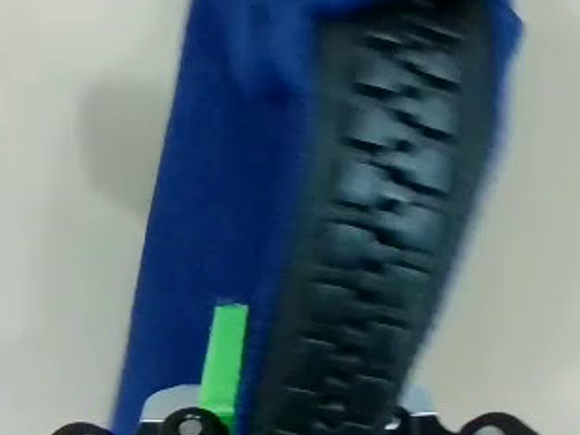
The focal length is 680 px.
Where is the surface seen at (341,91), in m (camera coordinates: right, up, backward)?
(0.005, 0.012, -0.066)

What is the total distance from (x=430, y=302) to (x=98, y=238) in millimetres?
136

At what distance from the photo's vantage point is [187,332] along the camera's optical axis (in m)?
0.191

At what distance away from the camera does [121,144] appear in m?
0.177

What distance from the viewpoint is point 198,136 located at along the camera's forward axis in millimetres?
167

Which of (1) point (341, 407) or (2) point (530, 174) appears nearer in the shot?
(1) point (341, 407)

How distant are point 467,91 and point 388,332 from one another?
0.028 m

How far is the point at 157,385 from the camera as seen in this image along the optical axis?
203 millimetres

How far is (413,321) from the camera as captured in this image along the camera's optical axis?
0.247ft

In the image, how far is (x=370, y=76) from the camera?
0.065 m

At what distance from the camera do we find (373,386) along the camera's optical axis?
79 mm

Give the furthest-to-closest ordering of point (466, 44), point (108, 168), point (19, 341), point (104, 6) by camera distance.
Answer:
point (19, 341) → point (108, 168) → point (104, 6) → point (466, 44)

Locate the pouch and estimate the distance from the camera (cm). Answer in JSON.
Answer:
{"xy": [243, 127], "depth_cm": 16.3}

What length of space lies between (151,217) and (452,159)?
0.417 ft

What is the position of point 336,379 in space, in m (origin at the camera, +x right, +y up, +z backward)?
(0.005, -0.019, -0.079)

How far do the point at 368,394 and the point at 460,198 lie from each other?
2.6cm

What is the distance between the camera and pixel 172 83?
6.67 inches

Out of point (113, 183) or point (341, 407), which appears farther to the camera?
point (113, 183)
